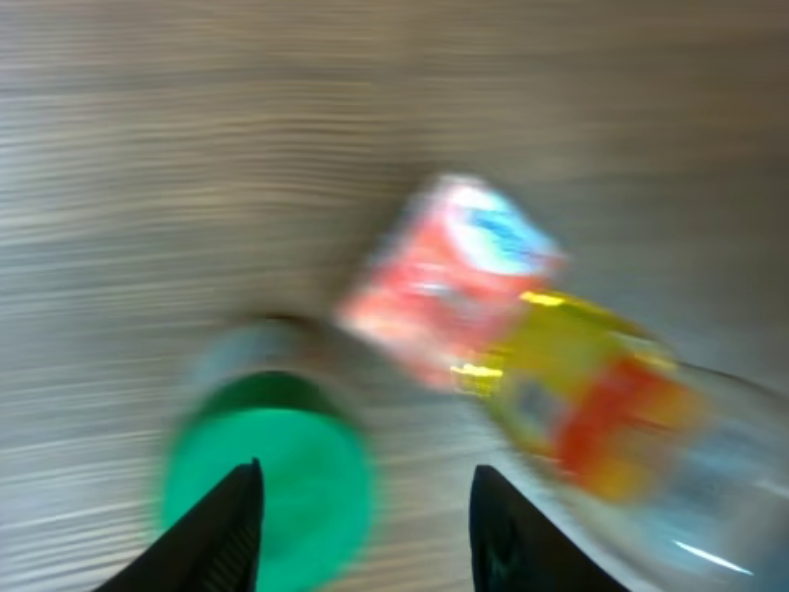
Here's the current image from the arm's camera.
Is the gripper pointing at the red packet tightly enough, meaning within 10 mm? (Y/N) N
